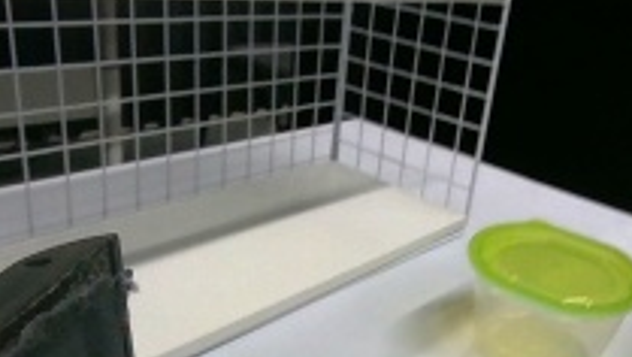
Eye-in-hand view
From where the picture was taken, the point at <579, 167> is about 1.36 m away.
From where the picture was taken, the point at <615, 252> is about 0.37 m away.
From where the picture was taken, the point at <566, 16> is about 1.31 m away.
